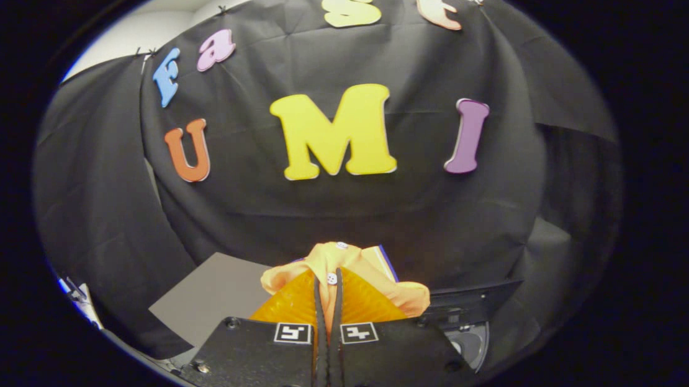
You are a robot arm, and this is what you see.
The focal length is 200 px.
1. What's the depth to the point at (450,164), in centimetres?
57.7 cm
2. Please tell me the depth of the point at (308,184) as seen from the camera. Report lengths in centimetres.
67.9 cm
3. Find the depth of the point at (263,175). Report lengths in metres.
0.689 m
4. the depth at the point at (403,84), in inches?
19.1 in
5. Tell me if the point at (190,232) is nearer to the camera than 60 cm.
no
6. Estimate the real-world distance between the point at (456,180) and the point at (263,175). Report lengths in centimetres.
68.2 cm
